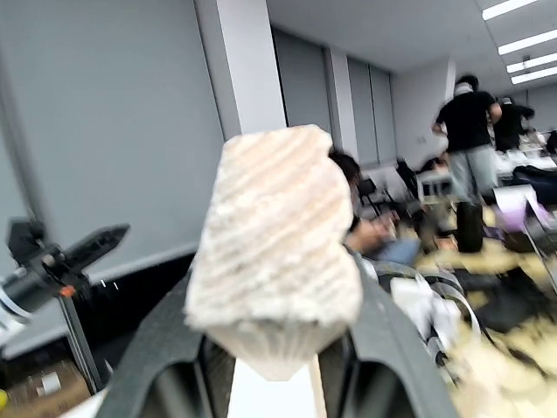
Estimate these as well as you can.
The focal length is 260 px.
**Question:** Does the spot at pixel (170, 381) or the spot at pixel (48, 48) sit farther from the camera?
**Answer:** The spot at pixel (48, 48)

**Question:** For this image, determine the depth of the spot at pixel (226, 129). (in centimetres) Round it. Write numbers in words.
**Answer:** One hundred eighty-six centimetres

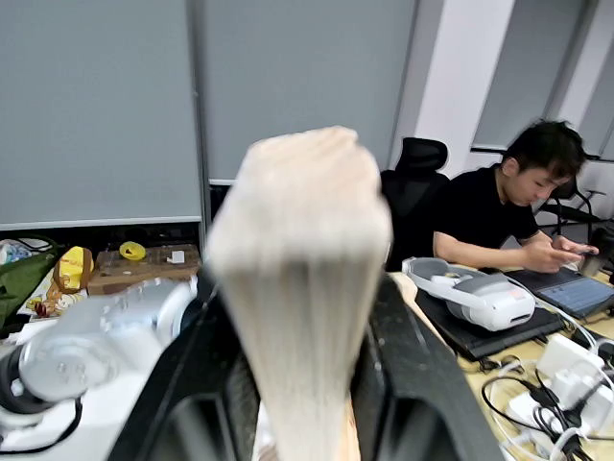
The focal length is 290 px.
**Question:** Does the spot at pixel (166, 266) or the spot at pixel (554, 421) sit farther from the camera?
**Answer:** The spot at pixel (166, 266)

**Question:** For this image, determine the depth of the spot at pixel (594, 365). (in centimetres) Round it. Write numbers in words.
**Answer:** Forty-eight centimetres

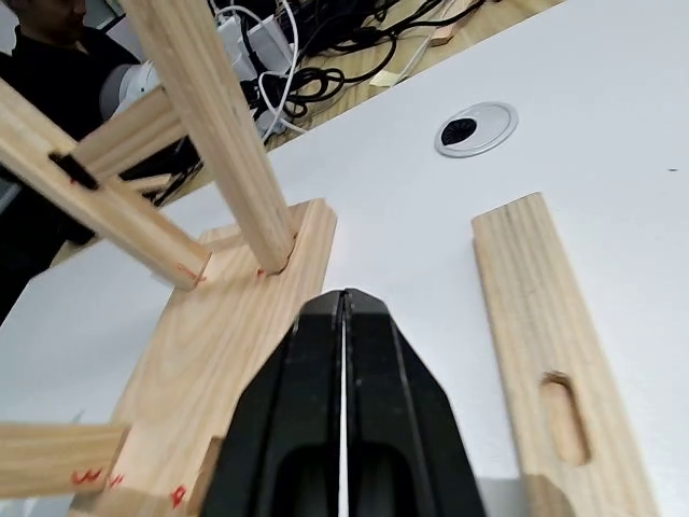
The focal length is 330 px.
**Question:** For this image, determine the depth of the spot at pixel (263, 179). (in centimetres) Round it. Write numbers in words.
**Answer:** Twenty centimetres

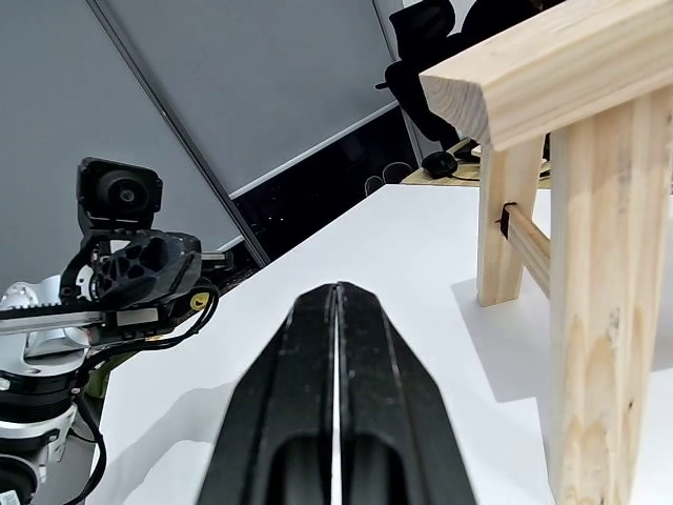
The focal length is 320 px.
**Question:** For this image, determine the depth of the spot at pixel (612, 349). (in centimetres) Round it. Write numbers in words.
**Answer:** Thirteen centimetres

